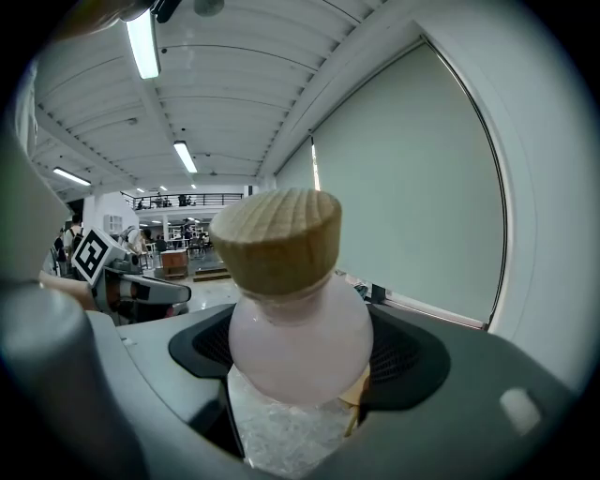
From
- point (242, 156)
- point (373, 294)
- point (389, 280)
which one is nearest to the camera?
point (389, 280)

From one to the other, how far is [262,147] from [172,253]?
11.433ft

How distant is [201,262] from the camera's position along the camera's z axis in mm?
4353

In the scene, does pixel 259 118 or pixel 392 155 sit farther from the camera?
pixel 259 118

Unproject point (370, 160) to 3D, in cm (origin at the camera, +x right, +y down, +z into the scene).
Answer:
(59.6, -66.2, 105.6)

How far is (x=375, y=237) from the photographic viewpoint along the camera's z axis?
1106mm

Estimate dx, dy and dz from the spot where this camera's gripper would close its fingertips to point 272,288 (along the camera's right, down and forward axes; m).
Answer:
(-0.003, -0.036, -0.061)

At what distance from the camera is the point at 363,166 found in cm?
113.5

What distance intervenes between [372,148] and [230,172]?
394.1 centimetres

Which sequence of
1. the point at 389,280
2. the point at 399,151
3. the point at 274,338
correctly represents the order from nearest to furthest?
1. the point at 274,338
2. the point at 399,151
3. the point at 389,280

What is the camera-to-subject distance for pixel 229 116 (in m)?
1.638

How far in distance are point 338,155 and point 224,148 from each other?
97.49 inches

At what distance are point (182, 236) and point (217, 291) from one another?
4442mm

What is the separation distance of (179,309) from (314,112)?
131.44 inches

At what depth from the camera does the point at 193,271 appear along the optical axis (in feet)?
11.576

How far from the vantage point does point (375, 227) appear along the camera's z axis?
109.6 centimetres

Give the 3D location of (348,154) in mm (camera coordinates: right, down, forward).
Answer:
(476, -849, 1276)

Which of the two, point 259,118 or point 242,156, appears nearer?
point 259,118

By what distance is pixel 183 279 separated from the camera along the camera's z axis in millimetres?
2965

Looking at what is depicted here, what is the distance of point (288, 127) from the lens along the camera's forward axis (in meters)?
1.925

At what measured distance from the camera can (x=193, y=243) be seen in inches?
199.01

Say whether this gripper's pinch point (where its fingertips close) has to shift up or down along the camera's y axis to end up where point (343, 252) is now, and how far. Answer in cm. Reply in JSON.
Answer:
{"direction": "down", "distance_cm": 10.6}

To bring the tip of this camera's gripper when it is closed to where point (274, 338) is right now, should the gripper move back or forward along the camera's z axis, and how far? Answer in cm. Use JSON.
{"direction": "back", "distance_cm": 5.2}

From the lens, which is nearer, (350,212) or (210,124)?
(350,212)

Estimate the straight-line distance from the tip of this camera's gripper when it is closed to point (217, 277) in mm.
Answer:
4044

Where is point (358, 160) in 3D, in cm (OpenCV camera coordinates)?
(53.3, -71.8, 117.1)

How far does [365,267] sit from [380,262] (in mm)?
176
